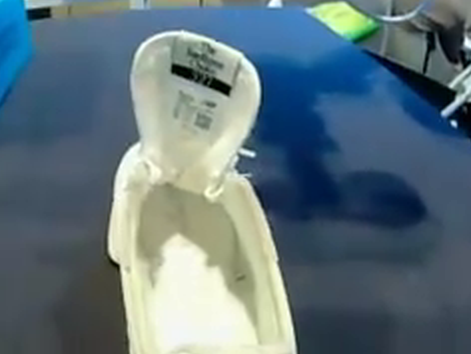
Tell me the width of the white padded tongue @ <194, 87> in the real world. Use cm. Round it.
~7 centimeters
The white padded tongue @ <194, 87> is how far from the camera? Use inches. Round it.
~9 inches
